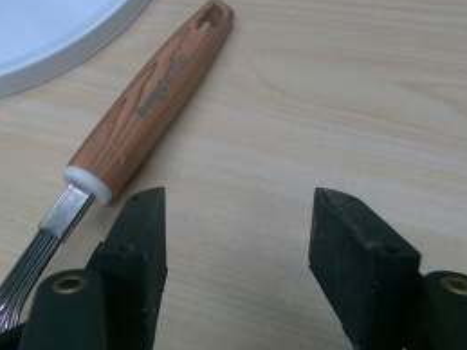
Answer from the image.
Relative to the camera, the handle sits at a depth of fifteen centimetres.
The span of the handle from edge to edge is two centimetres.
